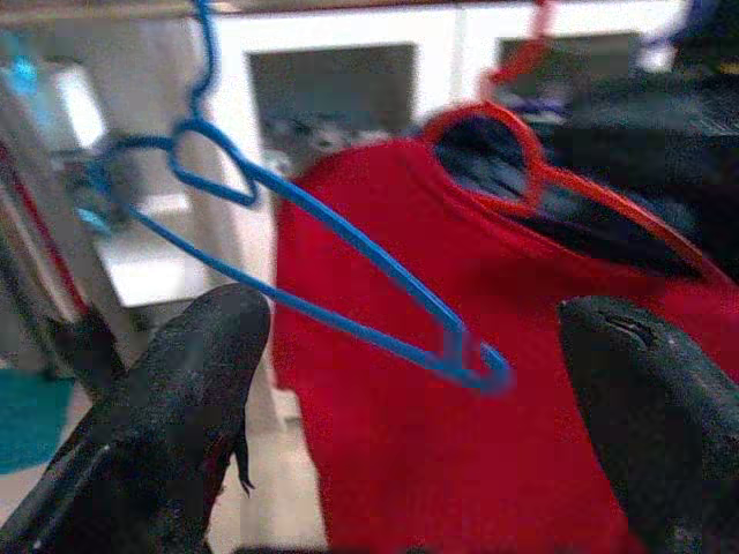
**how far away is the surface at <141, 361> from the camera in this shot**
Roughly 6.9 cm

**Roughly how much farther back than the surface at <154, 530> is the surface at <251, 57>?**
Roughly 53.6 cm

**What is the depth value of the surface at <691, 519>?**
Roughly 6.3 cm

**the depth at the surface at <199, 449>?**
Roughly 6.8 cm

**Please tell me the depth of the surface at <679, 424> as seen from the camera.**
Roughly 6.4 cm

**How far is the surface at <648, 358> from where the picture was taken?**
Roughly 7.1 cm

**Not the pixel distance, the real one: how far is the surface at <251, 57> from the surface at <141, 361>?**
Roughly 61.6 cm

